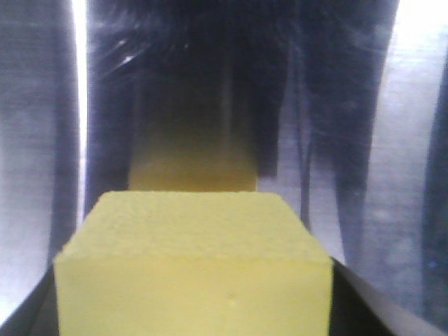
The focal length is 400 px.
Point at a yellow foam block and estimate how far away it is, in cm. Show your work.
Pixel: (185, 287)
Opposite edges: (57, 287), (331, 287)
Apparent size = 331 - 57 = 274 px
Physical size ~ 5.2 cm
Depth = focal length * physical size / apparent size = 400 * 5.2 / 274 = 7.6 cm
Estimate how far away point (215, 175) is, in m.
0.151
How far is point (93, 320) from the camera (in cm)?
7.4
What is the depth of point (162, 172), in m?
0.150
